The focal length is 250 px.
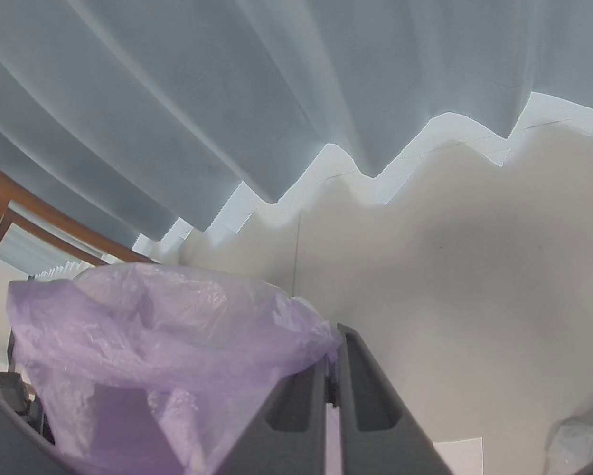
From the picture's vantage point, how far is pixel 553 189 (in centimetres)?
22.0

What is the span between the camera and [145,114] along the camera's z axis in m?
0.34

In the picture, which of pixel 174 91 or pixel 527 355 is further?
pixel 174 91

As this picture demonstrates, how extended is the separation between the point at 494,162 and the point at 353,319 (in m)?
0.31

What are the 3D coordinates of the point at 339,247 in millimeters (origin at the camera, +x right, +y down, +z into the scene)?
(65, 15, 372)

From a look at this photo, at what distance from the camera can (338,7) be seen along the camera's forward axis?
17.5 cm

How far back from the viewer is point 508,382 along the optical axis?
18.3cm

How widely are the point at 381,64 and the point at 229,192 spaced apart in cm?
37.9

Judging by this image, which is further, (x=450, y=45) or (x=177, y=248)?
(x=177, y=248)

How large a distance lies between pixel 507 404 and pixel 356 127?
1.184ft

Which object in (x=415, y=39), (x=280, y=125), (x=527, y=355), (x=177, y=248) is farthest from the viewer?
(x=177, y=248)

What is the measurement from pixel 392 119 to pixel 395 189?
11.2 centimetres

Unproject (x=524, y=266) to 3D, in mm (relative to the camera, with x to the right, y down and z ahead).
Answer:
(267, 43, 217)

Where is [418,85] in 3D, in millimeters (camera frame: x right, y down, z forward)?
(171, -216, 284)

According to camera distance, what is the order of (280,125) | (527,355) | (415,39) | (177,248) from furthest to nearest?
(177,248) → (280,125) → (415,39) → (527,355)

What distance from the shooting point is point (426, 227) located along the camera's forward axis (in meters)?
0.31

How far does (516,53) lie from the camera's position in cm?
16.1

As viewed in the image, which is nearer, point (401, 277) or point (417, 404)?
point (417, 404)

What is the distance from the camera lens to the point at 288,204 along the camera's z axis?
467 mm

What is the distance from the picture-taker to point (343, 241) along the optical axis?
0.37 m

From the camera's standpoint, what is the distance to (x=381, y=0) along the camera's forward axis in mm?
186

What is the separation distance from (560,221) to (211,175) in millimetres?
572

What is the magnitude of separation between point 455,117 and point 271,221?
39.3cm
